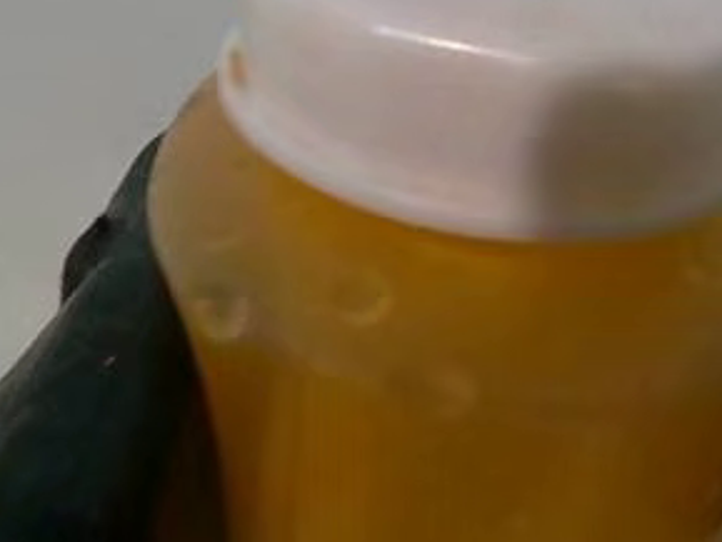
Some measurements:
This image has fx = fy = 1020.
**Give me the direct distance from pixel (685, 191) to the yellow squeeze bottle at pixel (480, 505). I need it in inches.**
approximately 0.9 in

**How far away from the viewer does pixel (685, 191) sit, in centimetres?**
approximately 6.1 cm

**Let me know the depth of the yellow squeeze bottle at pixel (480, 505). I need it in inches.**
approximately 2.5 in

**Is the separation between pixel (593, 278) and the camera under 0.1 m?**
yes

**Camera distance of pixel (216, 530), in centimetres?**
approximately 7.0 cm

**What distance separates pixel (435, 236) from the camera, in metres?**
approximately 0.060 m

